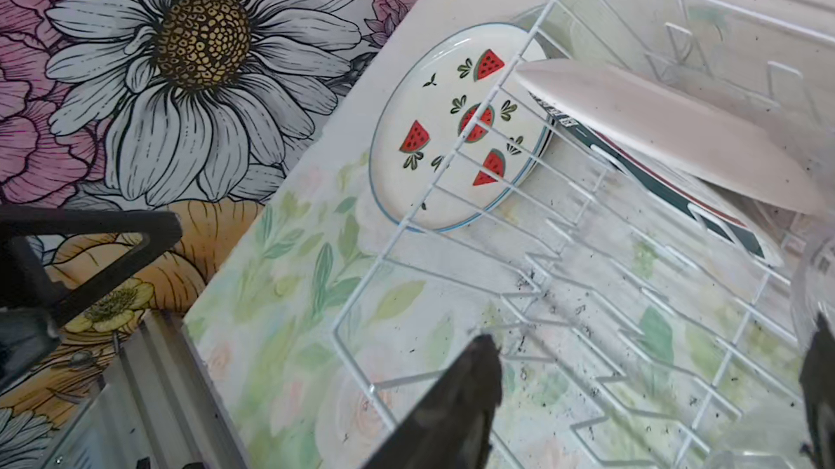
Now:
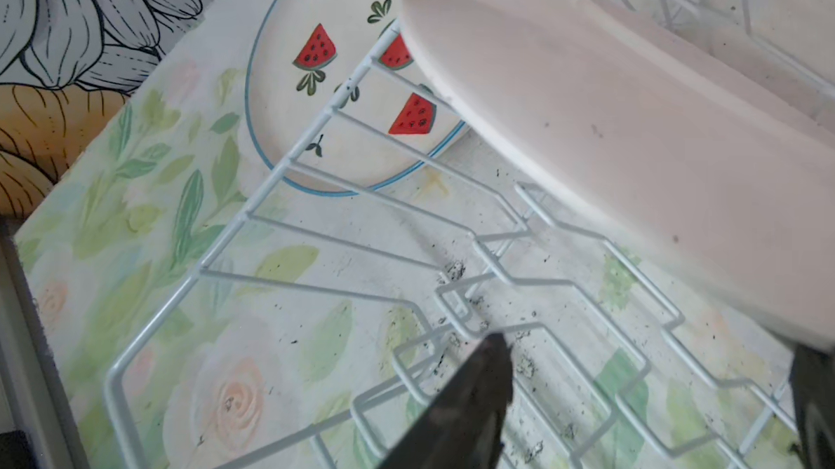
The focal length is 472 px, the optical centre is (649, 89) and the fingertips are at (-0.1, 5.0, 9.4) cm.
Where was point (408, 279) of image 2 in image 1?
[493, 287]
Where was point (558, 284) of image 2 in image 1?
[602, 270]
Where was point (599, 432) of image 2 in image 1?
[640, 366]
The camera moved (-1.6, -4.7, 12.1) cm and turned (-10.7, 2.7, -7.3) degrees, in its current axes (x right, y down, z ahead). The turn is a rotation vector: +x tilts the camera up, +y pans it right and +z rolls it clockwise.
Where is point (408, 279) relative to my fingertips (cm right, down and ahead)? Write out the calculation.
In image 1: (493, 287)
Lens distortion: small
Without the rotation = (493, 287) rotated by (10.7, -2.7, 7.3) degrees = (459, 171)
Disparity in y = 171 - 279 = -108 px
Pixels from centre = 171 - 89 = 82 px
Depth = (focal length · move down - pixels from centre · move ahead) / disparity = (472 · (-4.7) - 82 · 12.1) / (-108) = (-2218.4 - 992.2) / (-108) = -3210.6 / (-108) = 29.7 cm
Right of the camera ≈ -15.2 cm
Down from the camera ≈ 11.1 cm
From the fingertips = (right, down, depth) - fingertips = (-15.2, 11.1, 29.7) - (-0.1, 5.0, 9.4) = (-15.1, 6.1, 20.3) cm
Would closing now pinch that exact spot? no
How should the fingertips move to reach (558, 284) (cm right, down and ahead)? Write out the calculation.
In image 1: (602, 270)
Lens distortion: small
Without the rotation = (602, 270) rotated by (10.7, -2.7, 7.3) degrees = (566, 167)
Disparity in y = 167 - 284 = -117 px
Pixels from centre = 167 - 89 = 78 px
Depth = (focal length · move down - pixels from centre · move ahead) / disparity = (472 · (-4.7) - 78 · 12.1) / (-117) = (-2218.4 - 943.8) / (-117) = -3162.2 / (-117) = 27.0 cm
Right of the camera ≈ -5.2 cm
Down from the camera ≈ 10.4 cm
From the fingertips = (right, down, depth) - fingertips = (-5.2, 10.4, 27.0) - (-0.1, 5.0, 9.4) = (-5.1, 5.4, 17.6) cm
Would closing now pinch that exact spot? no
